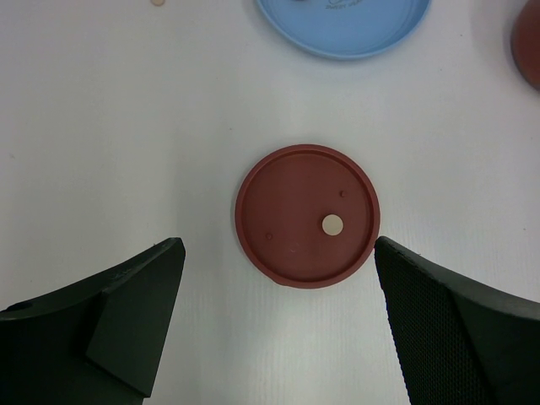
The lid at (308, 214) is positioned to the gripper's right.
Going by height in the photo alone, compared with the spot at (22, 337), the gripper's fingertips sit higher.
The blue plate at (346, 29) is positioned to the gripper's right.
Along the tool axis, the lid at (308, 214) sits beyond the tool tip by 13 centimeters.
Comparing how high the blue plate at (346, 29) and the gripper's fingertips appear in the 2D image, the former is higher.
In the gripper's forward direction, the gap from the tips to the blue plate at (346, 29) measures 30 centimeters.
